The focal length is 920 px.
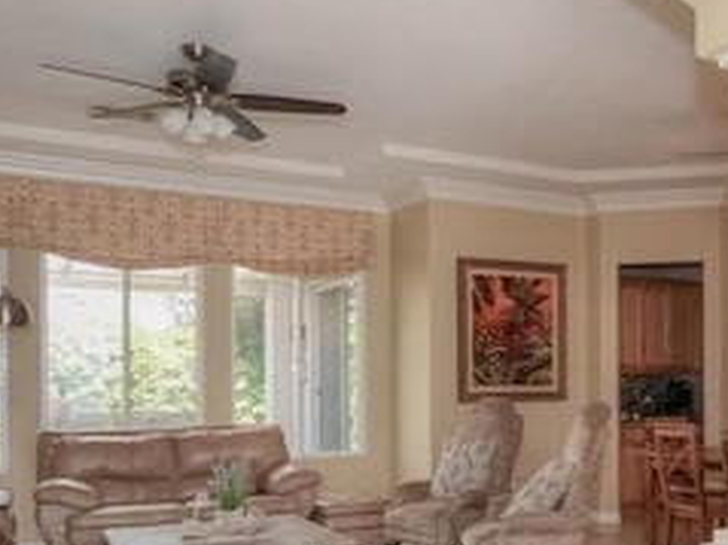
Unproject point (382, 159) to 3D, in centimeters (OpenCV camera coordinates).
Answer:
(18, -80, 698)

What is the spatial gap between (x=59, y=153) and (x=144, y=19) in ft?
8.56

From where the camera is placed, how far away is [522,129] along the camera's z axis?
20.6 feet

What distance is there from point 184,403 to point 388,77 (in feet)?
11.4

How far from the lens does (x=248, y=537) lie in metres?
4.71

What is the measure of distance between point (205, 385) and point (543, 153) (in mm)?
3198

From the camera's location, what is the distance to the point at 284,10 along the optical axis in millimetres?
4483

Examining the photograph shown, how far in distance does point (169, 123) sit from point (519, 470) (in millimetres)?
4162

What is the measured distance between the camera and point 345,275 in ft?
26.0

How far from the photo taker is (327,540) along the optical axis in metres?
4.65

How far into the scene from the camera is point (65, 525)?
19.4 feet

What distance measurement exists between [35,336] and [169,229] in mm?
1199

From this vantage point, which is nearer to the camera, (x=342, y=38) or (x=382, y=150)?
(x=342, y=38)

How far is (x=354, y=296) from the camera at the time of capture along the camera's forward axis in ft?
26.4

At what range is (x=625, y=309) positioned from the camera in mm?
8450

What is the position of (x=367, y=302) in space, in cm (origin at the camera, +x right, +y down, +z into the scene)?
(7, 27, 793)

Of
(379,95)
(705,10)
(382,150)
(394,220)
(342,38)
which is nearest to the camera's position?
(705,10)

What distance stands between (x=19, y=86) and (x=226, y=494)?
259 cm

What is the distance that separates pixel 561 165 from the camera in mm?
7226

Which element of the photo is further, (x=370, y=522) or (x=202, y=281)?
(x=202, y=281)

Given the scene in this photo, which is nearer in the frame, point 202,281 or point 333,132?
point 333,132

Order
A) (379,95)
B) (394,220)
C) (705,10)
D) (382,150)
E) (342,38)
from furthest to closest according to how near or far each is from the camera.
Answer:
1. (394,220)
2. (382,150)
3. (379,95)
4. (342,38)
5. (705,10)

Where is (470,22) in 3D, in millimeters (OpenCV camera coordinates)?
(529, -1155, 4471)
